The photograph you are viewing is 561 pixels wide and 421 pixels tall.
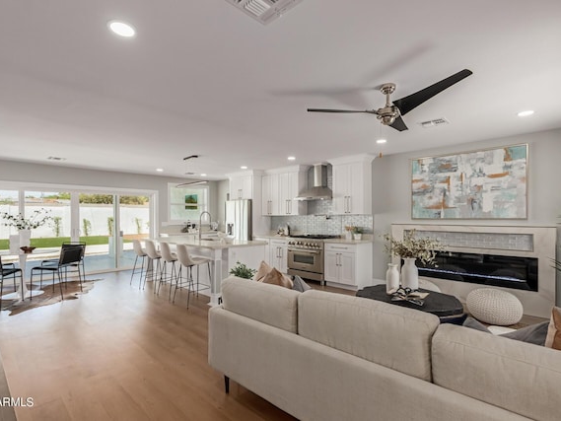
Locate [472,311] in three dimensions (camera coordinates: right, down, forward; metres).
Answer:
(2.41, 1.26, 4.00)

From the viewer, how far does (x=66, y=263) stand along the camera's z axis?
5399 millimetres

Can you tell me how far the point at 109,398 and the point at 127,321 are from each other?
5.87 ft

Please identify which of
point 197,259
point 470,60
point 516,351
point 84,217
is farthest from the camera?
point 84,217

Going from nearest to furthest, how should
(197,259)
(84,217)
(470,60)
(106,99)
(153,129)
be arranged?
(470,60)
(106,99)
(153,129)
(197,259)
(84,217)

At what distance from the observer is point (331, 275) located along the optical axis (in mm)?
6194

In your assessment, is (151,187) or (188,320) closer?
(188,320)

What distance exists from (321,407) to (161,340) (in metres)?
2.27

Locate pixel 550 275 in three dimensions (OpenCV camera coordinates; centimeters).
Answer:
(356, 86, 421)

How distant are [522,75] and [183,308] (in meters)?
4.69

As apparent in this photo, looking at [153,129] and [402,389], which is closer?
[402,389]

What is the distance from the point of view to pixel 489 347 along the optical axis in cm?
134

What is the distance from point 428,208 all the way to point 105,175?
7001mm

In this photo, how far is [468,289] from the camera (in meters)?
4.86

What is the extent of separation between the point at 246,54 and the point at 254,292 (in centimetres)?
169

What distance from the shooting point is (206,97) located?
300 cm

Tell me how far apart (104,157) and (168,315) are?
3.34 metres

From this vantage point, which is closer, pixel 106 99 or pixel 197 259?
pixel 106 99

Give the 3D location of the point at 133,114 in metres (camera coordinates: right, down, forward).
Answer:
(-1.61, -1.05, 3.49)

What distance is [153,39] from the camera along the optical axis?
2.04m

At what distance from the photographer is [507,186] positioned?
15.1ft

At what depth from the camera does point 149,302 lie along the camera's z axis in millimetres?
4957

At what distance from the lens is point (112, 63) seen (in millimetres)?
2347
